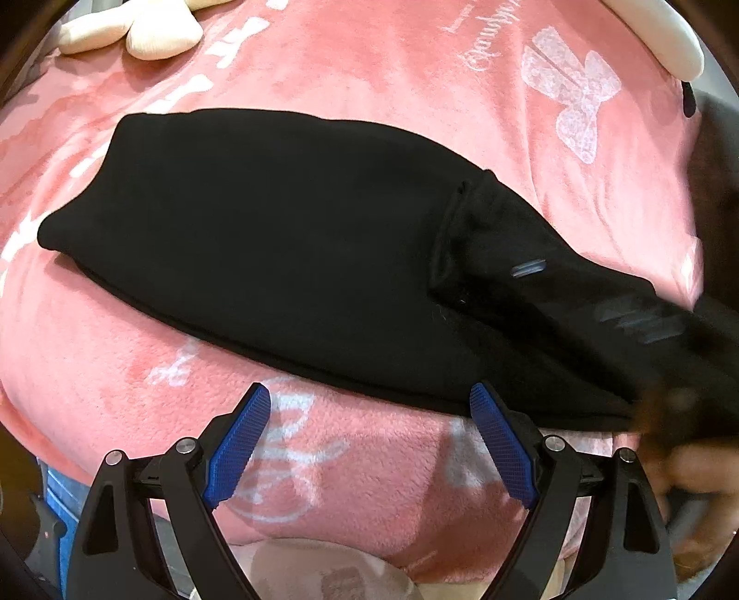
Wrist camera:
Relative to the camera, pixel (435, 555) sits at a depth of 10.8 cm.
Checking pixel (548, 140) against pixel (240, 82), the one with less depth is pixel (240, 82).
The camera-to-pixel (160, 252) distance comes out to 13.5 cm.
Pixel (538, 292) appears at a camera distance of 13.2 cm.
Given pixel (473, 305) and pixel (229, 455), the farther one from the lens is pixel (473, 305).
